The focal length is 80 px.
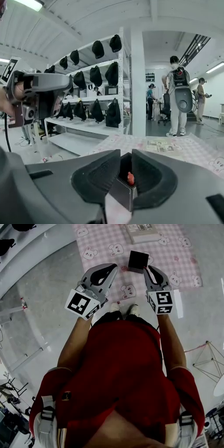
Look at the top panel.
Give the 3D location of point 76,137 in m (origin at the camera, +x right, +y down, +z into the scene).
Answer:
(-0.930, 0.645, 1.924)

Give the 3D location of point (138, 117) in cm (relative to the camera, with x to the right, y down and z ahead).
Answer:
(43.4, 8.6, 120.5)

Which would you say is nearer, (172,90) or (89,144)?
(172,90)

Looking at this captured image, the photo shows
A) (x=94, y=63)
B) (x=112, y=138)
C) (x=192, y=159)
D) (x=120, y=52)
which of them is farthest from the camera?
(x=94, y=63)

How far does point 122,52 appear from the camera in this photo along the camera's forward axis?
2.589 feet

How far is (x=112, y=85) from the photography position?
34.54 inches

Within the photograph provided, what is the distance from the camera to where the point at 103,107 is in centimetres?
197.9

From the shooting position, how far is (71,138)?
1856 mm

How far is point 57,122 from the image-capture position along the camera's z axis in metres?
1.428

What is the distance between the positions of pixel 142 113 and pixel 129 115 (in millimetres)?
207

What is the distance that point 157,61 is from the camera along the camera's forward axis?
203.11 inches

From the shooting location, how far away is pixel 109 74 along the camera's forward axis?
78.8cm

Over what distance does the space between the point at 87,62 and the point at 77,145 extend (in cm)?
175.2

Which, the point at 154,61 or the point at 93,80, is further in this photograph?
the point at 154,61

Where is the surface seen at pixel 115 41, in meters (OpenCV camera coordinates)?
(0.004, -0.827, 0.731)

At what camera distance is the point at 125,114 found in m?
1.111

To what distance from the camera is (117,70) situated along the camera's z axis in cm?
79.9

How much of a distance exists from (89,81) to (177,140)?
174.6 centimetres

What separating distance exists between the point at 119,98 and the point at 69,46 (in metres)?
2.760

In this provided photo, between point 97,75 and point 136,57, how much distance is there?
81.1cm

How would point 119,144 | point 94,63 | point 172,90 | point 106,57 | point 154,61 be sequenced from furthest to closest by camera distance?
point 154,61 → point 94,63 → point 106,57 → point 172,90 → point 119,144

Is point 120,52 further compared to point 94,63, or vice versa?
point 94,63

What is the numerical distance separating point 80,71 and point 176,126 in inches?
74.80
